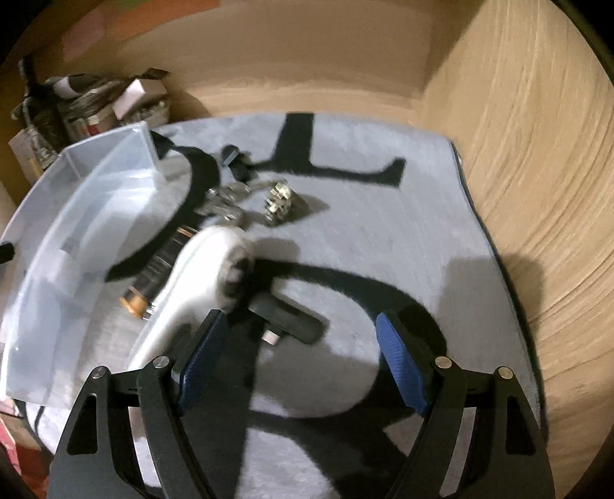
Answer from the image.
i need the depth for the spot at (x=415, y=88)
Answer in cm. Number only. 27.9
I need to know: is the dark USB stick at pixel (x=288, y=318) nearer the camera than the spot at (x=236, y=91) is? Yes
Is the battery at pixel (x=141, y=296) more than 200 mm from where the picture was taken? No
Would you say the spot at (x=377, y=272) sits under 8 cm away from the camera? No
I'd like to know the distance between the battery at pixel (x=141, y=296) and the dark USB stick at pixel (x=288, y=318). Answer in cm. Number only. 10.3
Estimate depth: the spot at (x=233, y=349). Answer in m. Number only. 0.127
